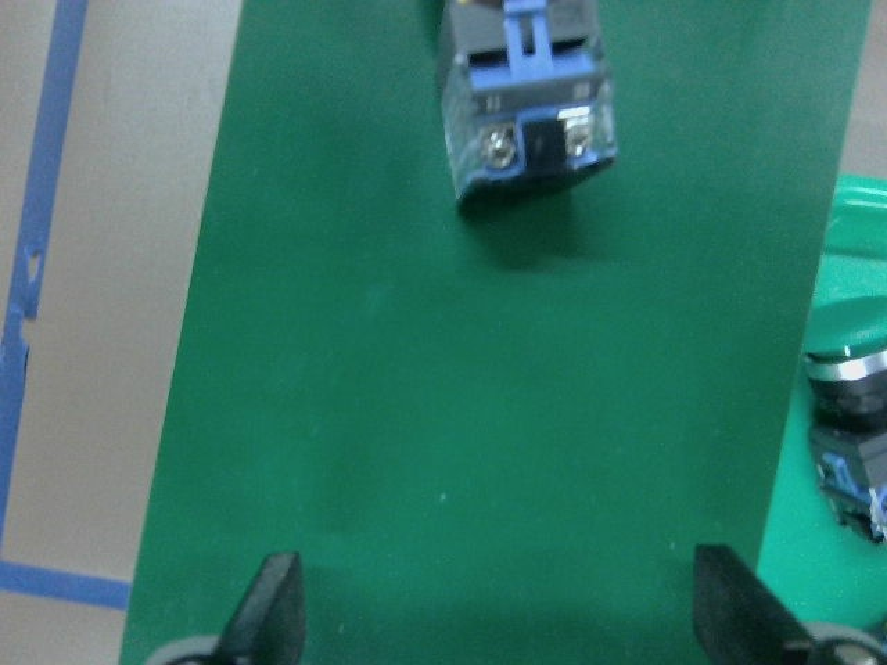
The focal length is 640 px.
How far off is the green-capped button @ (848, 329) from the fingertips in each gripper direction? 5.2 in right, 2.0 in up, 3.0 in forward
